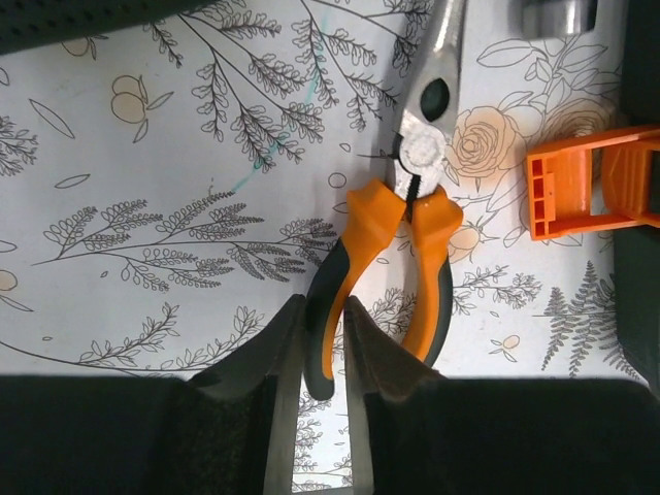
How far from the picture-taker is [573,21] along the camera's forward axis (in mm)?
119

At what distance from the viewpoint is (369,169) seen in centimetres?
14.2

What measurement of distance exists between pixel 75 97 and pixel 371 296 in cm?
12.1

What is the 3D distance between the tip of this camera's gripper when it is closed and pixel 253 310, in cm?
2.8

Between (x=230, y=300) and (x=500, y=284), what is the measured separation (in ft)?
0.376

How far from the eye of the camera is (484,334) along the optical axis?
0.185m

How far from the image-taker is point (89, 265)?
13.6 cm

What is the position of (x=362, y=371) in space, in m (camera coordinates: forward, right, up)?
(0.081, 0.006, -0.024)

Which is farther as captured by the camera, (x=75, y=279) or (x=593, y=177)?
(x=593, y=177)

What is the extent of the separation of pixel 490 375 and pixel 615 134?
0.120m

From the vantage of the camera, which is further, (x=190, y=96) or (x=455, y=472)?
(x=190, y=96)

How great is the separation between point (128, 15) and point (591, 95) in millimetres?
155

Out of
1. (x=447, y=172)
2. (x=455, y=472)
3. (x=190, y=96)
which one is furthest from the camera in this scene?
(x=447, y=172)

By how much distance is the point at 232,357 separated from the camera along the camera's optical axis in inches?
3.48

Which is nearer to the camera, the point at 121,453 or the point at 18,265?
the point at 121,453

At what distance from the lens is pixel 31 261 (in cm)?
13.1

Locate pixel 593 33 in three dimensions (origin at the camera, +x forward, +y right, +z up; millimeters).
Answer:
(138, 91, 76)

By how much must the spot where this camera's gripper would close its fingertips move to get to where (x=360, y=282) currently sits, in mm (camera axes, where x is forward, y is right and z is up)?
(11, 15, 7)

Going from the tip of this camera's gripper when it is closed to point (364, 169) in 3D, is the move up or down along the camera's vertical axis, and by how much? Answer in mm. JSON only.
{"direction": "up", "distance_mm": 48}

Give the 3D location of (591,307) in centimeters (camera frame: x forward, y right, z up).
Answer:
(19.3, 12.6, -2.7)

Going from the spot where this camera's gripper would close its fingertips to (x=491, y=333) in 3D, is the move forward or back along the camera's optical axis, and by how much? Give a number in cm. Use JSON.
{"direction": "forward", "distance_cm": 3.7}

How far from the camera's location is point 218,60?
119 millimetres

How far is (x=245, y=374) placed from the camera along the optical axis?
0.077m

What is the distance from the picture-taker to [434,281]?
0.477ft

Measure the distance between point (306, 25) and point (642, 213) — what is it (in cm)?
13.4

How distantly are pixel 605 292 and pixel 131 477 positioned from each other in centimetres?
21.7

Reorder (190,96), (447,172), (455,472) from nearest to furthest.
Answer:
1. (455,472)
2. (190,96)
3. (447,172)
